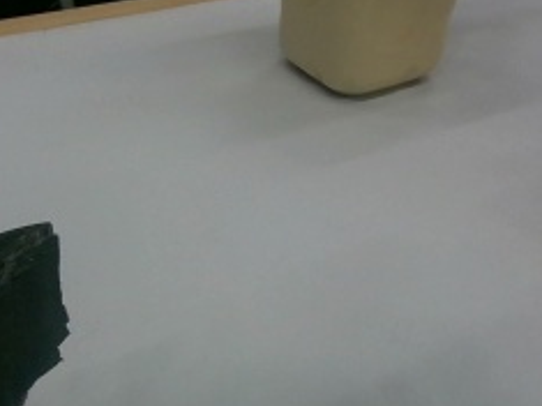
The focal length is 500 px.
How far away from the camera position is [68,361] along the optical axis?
0.161m

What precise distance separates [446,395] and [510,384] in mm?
22

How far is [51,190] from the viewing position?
0.752 ft

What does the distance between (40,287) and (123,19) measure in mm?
357

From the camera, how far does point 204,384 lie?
156mm

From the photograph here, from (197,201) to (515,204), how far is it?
0.144m

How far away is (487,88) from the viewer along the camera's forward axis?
31.2cm

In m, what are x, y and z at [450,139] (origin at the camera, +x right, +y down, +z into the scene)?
(0.095, -0.033, 0.267)

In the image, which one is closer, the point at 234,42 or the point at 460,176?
the point at 460,176

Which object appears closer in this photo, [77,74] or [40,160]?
[40,160]

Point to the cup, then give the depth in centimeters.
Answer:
(372,19), 26.3 centimeters

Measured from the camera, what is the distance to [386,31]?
270mm

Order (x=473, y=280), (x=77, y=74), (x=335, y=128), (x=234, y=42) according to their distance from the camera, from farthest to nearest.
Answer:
(x=234, y=42)
(x=77, y=74)
(x=335, y=128)
(x=473, y=280)

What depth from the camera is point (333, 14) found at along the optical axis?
26.9cm

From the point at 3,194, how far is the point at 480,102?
0.264m

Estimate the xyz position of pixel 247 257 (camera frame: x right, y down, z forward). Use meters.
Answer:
(-0.009, 0.022, 0.199)

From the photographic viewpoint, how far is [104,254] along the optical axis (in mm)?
198

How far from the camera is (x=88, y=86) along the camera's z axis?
307 mm
